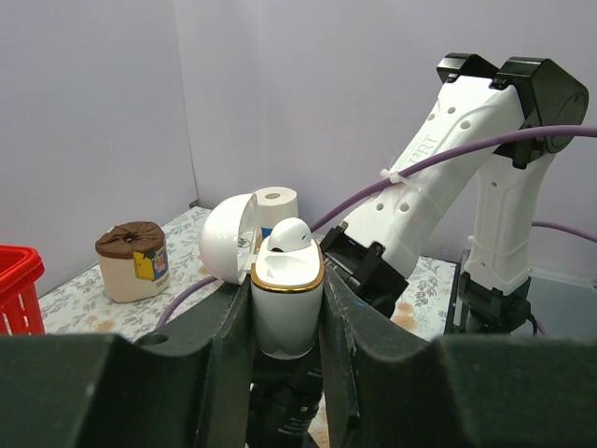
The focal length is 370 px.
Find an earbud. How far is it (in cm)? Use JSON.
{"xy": [291, 233], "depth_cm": 13.0}
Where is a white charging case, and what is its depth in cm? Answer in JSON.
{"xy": [286, 279], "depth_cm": 10.8}
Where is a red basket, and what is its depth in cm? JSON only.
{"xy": [21, 266], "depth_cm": 35.7}
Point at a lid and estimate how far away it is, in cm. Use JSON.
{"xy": [229, 233], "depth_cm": 10.3}
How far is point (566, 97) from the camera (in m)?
0.317
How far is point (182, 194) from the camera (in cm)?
104.9
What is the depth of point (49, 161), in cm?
69.8
